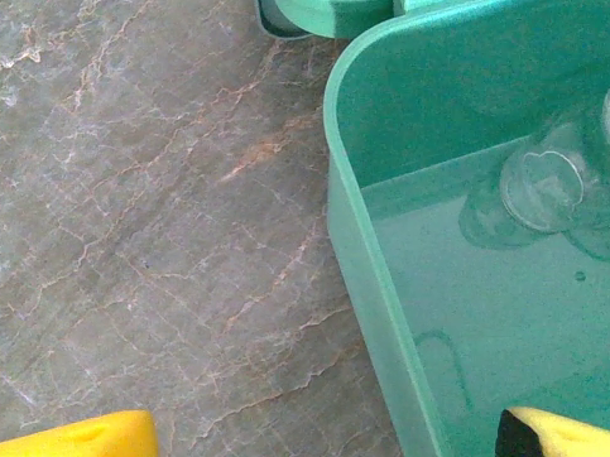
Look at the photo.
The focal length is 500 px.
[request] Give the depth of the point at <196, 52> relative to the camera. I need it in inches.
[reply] 9.8 in.
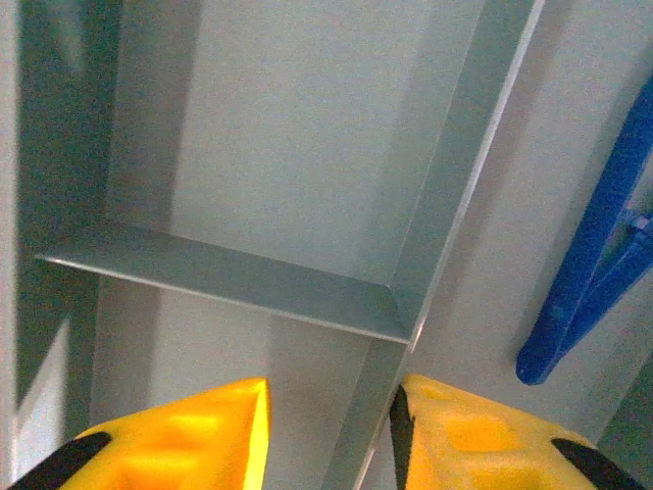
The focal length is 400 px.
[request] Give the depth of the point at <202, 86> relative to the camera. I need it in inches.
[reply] 3.4 in.
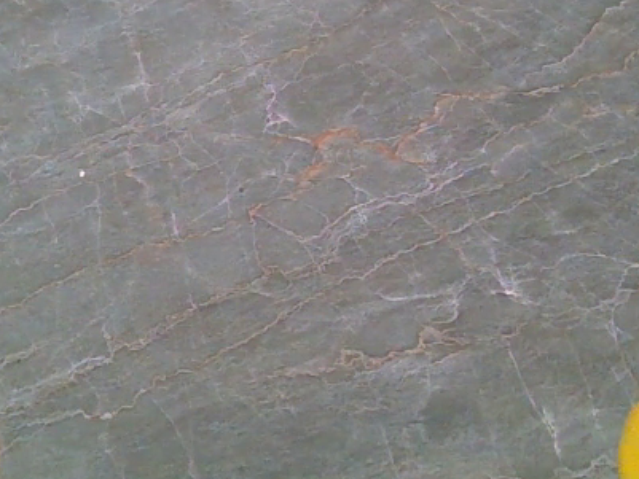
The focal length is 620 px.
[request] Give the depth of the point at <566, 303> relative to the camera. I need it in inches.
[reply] 7.1 in.
